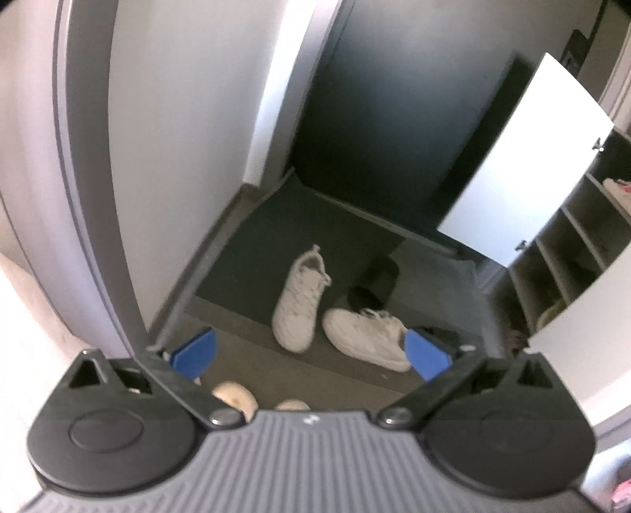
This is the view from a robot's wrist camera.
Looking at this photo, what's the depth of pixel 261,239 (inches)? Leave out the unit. 36.2
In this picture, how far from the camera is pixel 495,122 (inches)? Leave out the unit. 34.1
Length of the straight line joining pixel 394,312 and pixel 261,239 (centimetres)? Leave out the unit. 48.5
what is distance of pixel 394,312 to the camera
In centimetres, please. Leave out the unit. 90.7
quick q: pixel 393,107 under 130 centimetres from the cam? yes
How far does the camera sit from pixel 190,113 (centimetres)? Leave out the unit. 41.6
